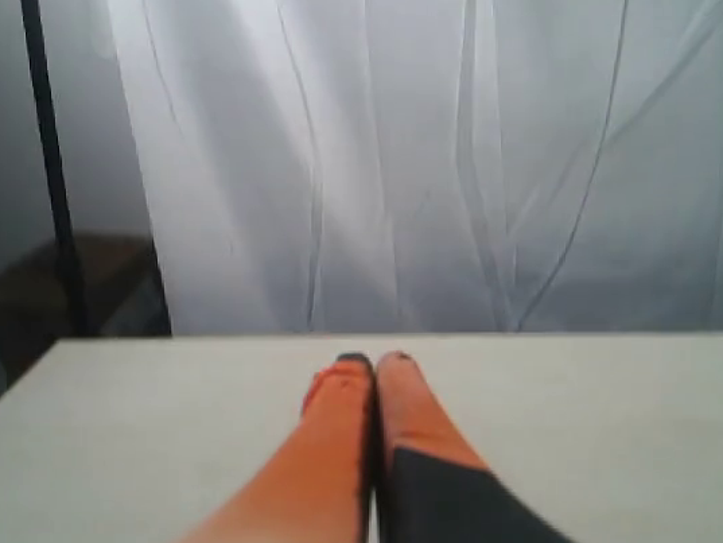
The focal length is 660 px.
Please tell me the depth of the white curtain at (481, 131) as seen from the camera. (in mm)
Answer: Its depth is about 784 mm.
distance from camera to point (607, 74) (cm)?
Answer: 74.3 cm or so.
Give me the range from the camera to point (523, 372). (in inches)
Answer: Approximately 26.7 in.
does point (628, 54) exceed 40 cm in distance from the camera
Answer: Yes
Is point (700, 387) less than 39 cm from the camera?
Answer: No
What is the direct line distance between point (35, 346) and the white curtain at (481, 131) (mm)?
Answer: Looks like 669 mm.
